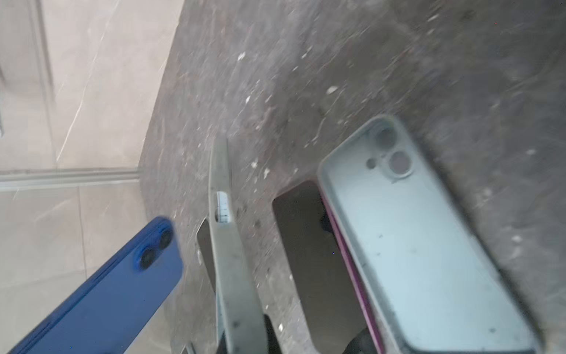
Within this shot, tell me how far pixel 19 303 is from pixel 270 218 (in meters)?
0.743

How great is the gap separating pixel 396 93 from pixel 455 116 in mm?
38

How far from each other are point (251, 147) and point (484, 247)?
226mm

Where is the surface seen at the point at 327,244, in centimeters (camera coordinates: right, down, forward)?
(3.7, 5.6, 22.1)

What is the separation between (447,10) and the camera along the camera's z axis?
16.1cm

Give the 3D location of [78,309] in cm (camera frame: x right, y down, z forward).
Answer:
(-11.3, 6.9, 12.0)

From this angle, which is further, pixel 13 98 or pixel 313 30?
pixel 13 98

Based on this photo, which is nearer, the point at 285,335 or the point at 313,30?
the point at 313,30

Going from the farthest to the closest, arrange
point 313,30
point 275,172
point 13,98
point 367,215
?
point 13,98 > point 275,172 > point 313,30 > point 367,215

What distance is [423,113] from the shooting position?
0.172 meters

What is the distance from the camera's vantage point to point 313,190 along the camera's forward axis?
22.6cm

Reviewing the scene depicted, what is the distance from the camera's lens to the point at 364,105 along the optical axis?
19.9 cm

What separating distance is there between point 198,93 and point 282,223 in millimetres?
270

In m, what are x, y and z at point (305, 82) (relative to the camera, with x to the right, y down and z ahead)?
(0.019, -0.083, 0.239)

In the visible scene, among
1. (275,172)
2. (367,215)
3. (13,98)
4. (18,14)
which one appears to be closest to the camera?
(367,215)

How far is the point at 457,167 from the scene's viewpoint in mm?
161

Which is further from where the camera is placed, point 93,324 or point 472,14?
point 472,14

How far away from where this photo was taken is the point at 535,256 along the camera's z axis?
14.1 centimetres

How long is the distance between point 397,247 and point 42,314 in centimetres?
84.1

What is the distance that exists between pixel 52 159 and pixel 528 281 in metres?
0.941

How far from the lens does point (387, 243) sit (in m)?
0.190

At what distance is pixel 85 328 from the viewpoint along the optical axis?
0.126 metres

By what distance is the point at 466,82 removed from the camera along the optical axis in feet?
0.514
